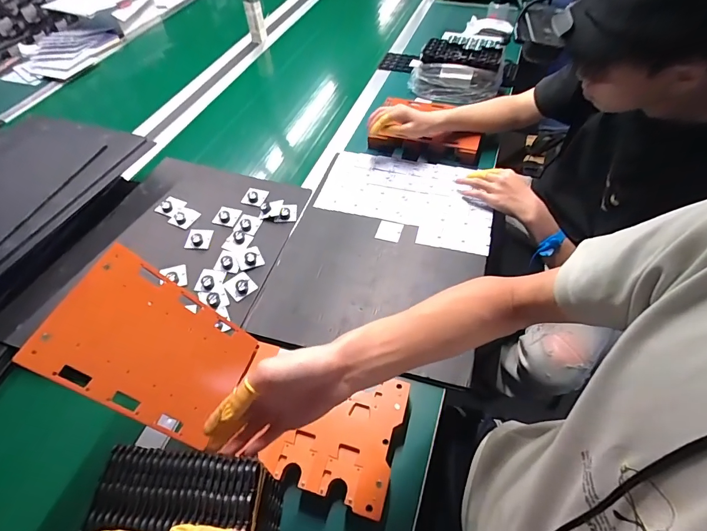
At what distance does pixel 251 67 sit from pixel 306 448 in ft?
4.236

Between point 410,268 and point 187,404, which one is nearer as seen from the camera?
point 187,404

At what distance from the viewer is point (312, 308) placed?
0.671 metres

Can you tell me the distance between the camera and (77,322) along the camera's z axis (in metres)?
0.430

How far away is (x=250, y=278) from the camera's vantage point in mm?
701

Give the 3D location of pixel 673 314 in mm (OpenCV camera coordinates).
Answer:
(220, 34, 273)

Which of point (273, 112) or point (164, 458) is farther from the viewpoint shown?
point (273, 112)

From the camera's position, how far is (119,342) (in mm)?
454

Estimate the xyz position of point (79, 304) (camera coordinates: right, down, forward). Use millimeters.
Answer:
(-305, 43, 437)

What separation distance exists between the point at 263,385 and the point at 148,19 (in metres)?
1.582

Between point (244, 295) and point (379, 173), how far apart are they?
0.385m

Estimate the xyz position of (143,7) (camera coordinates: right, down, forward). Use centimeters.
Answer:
(-72.5, -89.2, 135.5)

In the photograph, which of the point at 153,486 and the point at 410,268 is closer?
the point at 153,486

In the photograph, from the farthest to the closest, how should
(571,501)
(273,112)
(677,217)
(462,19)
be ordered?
(273,112) > (462,19) > (571,501) > (677,217)

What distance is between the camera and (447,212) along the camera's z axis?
2.525 ft

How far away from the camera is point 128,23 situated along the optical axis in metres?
1.344

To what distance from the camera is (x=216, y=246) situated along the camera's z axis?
2.461 ft

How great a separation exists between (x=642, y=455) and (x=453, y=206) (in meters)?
0.563

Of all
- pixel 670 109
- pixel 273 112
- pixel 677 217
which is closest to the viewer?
pixel 677 217

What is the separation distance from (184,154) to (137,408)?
134.4 cm

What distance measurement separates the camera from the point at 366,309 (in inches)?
25.76

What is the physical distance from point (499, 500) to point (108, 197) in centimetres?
91.4

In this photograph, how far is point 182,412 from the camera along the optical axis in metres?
0.492
